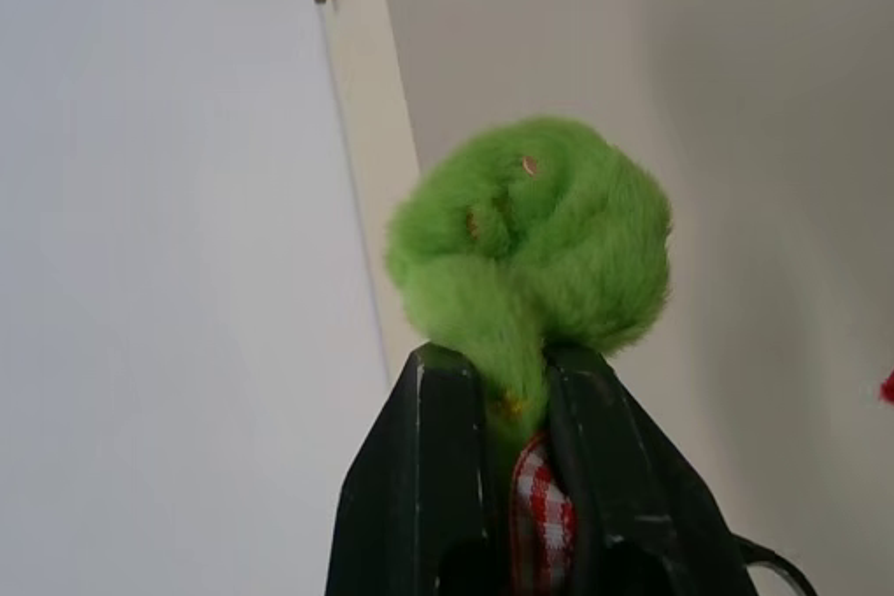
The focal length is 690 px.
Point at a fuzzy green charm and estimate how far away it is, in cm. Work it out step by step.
Pixel: (526, 244)
Opposite edges: (421, 184), (603, 353)
Span in pixels = √((603 − 421)² + (353 − 184)²) = 248 px
True span ≈ 3.7 cm
Depth = focal length × true span ÷ span in pixels = 690 × 3.7 ÷ 248 = 10.3 cm
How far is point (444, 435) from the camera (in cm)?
7.0
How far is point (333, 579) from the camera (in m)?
0.061
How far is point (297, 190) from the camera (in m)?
0.583
